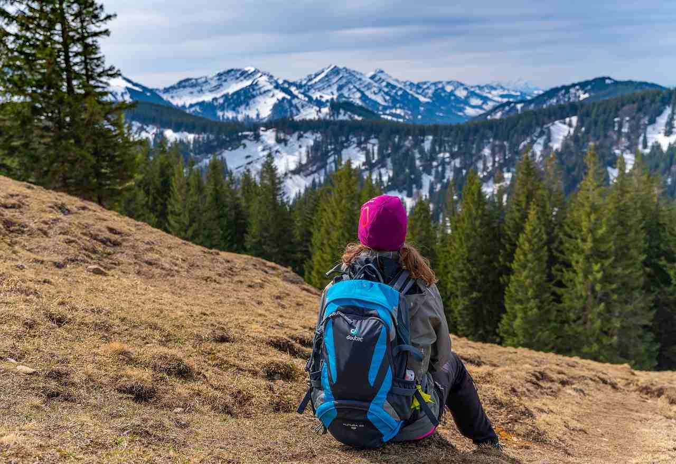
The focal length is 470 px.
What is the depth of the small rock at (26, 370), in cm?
529.3
